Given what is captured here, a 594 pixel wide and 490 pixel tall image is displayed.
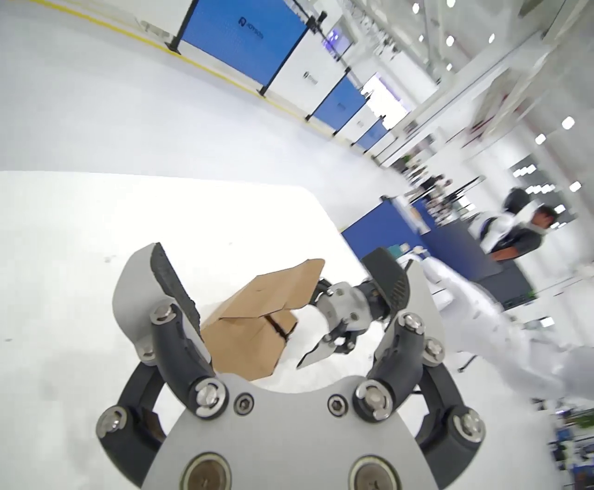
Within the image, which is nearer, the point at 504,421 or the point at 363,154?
the point at 504,421

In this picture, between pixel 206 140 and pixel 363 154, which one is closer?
pixel 206 140

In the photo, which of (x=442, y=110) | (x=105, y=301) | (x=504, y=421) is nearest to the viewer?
(x=105, y=301)

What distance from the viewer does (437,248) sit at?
1035mm

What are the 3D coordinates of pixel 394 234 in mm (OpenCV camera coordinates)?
(490, -79, 1026)

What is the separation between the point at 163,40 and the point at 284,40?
4.684 feet

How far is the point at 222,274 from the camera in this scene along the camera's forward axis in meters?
0.347

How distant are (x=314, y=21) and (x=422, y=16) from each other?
13.761ft

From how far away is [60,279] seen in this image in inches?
8.18

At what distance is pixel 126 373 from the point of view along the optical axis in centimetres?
20.8

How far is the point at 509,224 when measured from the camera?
70.21 inches

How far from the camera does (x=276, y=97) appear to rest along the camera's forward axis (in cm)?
339.3

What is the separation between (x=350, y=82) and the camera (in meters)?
3.876

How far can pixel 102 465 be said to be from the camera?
0.161 metres

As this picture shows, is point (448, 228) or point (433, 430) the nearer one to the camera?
point (433, 430)

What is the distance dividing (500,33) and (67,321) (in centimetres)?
731.6

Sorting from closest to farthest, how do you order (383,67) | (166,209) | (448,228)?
(166,209) → (448,228) → (383,67)

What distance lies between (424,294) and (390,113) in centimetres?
716.1

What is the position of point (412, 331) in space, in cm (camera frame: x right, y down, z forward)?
(4.3, 2.8, 7.7)

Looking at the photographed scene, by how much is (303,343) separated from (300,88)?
4143mm

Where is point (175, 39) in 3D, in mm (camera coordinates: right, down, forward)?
(-1154, -2136, 2085)

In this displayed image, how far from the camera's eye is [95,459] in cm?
16.1

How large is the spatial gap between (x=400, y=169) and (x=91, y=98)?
23.632 feet
